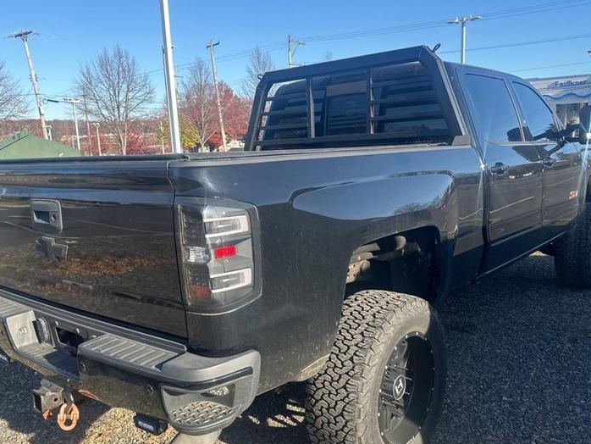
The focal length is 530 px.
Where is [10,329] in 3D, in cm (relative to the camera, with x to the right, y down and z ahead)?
(-127, 48, 236)

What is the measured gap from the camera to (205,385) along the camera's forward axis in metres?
1.73

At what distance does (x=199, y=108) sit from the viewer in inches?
1226

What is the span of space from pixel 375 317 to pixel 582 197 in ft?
12.4

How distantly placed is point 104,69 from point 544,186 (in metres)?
27.6

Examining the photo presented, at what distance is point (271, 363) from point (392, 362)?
85 cm

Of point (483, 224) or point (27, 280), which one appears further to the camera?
point (483, 224)

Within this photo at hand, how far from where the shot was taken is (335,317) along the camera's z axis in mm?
2221

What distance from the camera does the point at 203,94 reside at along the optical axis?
1241 inches

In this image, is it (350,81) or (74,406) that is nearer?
(74,406)

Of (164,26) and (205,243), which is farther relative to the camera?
(164,26)

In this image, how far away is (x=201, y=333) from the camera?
181cm

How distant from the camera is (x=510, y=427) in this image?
9.48 ft

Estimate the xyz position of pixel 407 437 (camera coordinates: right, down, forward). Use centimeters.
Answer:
(56, 108, 261)

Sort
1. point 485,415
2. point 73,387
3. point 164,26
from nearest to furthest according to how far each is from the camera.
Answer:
point 73,387
point 485,415
point 164,26

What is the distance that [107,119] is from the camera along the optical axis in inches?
1105

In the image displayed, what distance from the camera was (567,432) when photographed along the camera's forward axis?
2.81 metres

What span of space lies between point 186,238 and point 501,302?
408 cm

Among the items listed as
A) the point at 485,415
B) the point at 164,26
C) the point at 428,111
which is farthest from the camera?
the point at 164,26

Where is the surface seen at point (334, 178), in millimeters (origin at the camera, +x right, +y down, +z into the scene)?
(164, -181, 2229)

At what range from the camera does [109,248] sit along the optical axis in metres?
2.04

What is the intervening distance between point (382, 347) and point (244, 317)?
0.79 metres

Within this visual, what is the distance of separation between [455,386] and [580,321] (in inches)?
69.5
